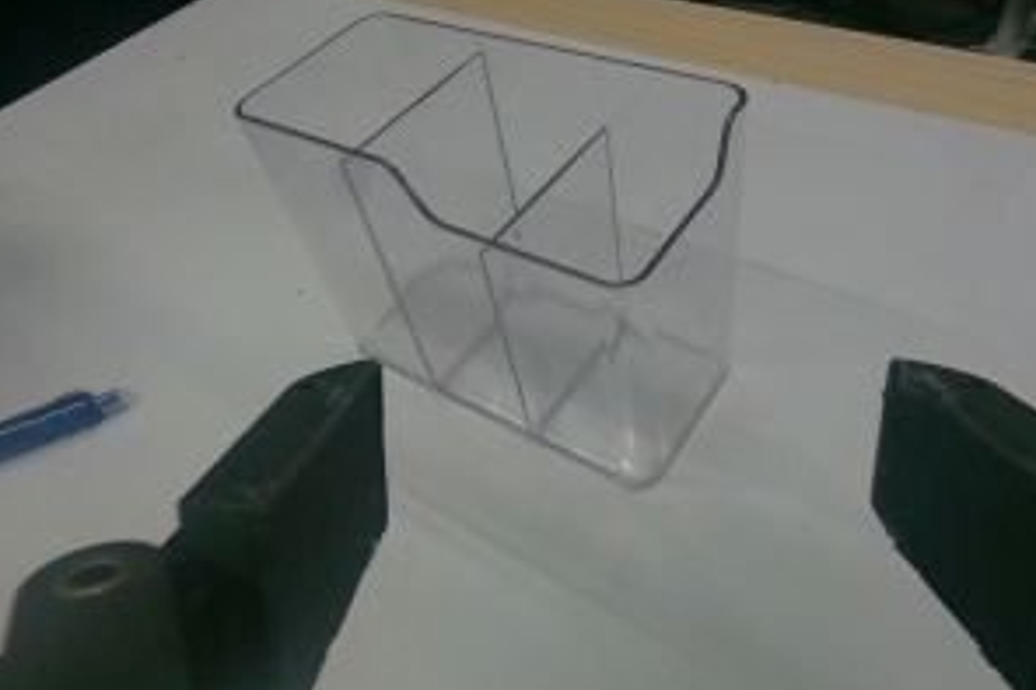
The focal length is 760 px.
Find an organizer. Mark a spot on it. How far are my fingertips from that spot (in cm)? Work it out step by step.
Where the fingertips would meet: pixel (621, 421), depth ≈ 11.2 cm
Organizer: pixel (505, 173), depth ≈ 23.9 cm
Ahead = object depth - fingertip depth = 23.9 - 11.2 = 12.7 cm
Right of the fingertips ≈ -2.6 cm
Down from the fingertips ≈ -6.9 cm
Straight-line distance = √(ahead² + right² + down²) = √(12.7² + (-2.6)² + (-6.9)²) = 14.7 cm
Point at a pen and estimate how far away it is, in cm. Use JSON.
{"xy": [75, 411], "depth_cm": 26.7}
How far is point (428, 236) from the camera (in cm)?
19.0
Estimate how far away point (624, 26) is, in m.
0.45
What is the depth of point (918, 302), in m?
0.26
